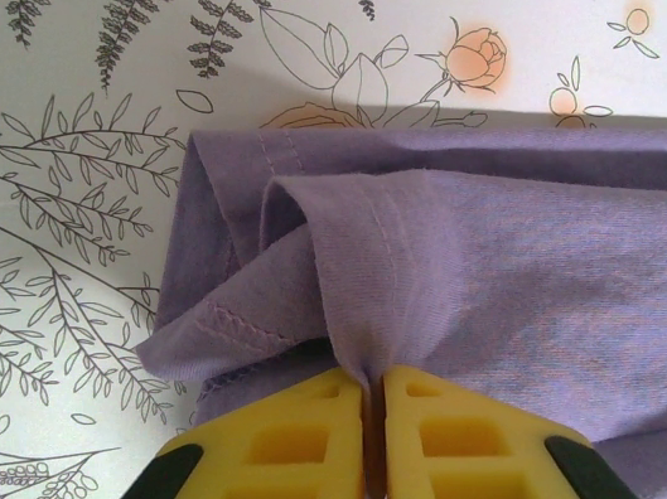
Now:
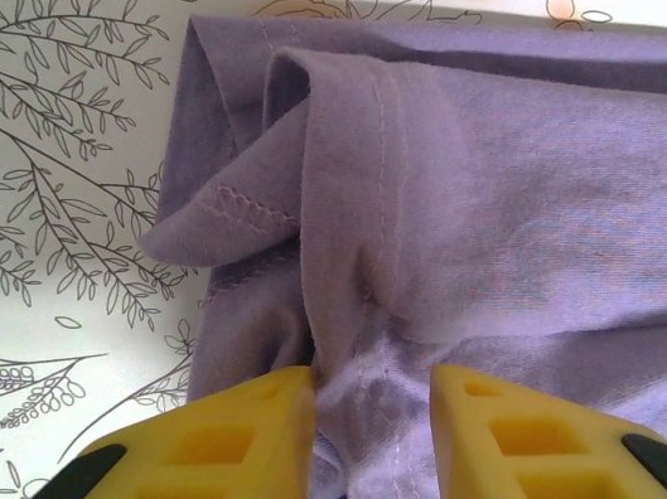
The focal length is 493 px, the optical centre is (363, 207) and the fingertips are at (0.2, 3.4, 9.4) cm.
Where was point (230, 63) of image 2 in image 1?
[229, 179]
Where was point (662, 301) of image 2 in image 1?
[655, 406]
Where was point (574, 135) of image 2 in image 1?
[567, 236]
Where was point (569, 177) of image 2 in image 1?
[563, 279]
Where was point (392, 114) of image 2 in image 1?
[394, 234]
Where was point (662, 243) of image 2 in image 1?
[656, 345]
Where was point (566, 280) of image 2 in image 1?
[563, 389]
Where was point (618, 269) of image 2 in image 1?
[612, 375]
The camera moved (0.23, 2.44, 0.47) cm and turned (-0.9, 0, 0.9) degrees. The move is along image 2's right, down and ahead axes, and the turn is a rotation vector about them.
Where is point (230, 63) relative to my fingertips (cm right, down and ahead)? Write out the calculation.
Match in image 1: (229, 179)
Lens distortion: small
Without the rotation = (229, 179) rotated by (0.9, 0, -0.9) degrees = (228, 173)
Parallax in y = 173 − 63 = 110 px
Pixels from centre = 173 − 207 = -34 px
Depth = (focal length × move down − pixels from centre × move ahead) / parallax = (493 × 2.44 − (-34) × 0.47) / 110 = (1202.92 − (-15.98)) / 110 = 1218.9 / 110 = 11.1 cm
Right of the camera = (x − centre x) × depth / focal length = (230 − 363) × 11.1 / 493 = -3.0 cm
Down from the camera = (y − centre y) × depth / focal length = (63 − 207) × 11.1 / 493 = -3.2 cm
Offset = (right, down, depth) − fingertips = (-3.0, -3.2, 11.1) − (0.2, 3.4, 9.4) = (-3.2, -6.6, 1.7) cm
Between the fingers? no
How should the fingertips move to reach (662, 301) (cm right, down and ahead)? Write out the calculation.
Match in image 1: (655, 406)
Lens distortion: small
Without the rotation = (655, 406) rotated by (0.9, 0, -0.9) degrees = (656, 392)
Parallax in y = 392 − 301 = 91 px
Pixels from centre = 392 − 207 = 185 px
Depth = (focal length × move down − pixels from centre × move ahead) / parallax = (493 × 2.44 − 185 × 0.47) / 91 = (1202.92 − 86.95) / 91 = 1115.97 / 91 = 12.3 cm
Right of the camera = (x − centre x) × depth / focal length = (662 − 363) × 12.3 / 493 = 7.5 cm
Down from the camera = (y − centre y) × depth / focal length = (301 − 207) × 12.3 / 493 = 2.3 cm
Offset = (right, down, depth) − fingertips = (7.5, 2.3, 12.3) − (0.2, 3.4, 9.4) = (7.3, -1.1, 2.9) cm
Between the fingers? no
